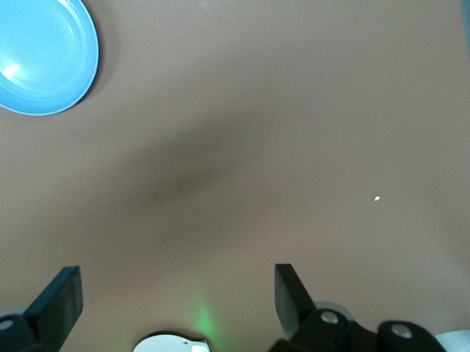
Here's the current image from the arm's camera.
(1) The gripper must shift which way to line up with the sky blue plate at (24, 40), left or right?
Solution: Left
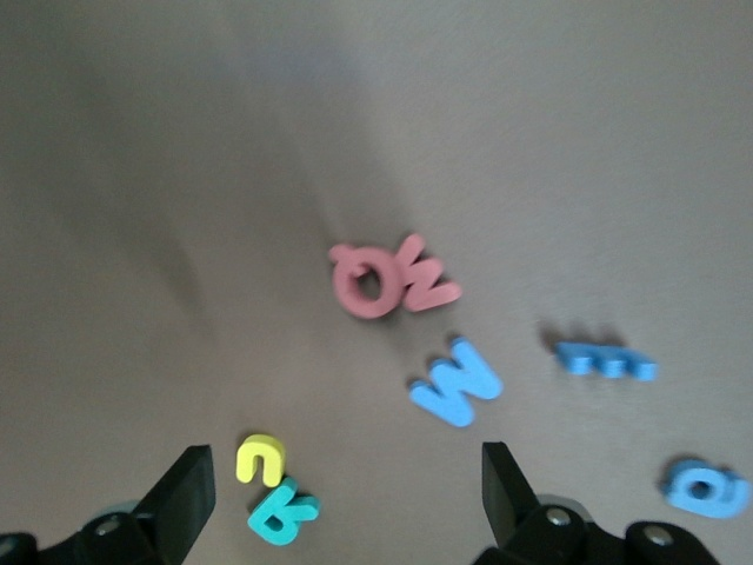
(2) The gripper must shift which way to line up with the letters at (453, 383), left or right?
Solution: Right
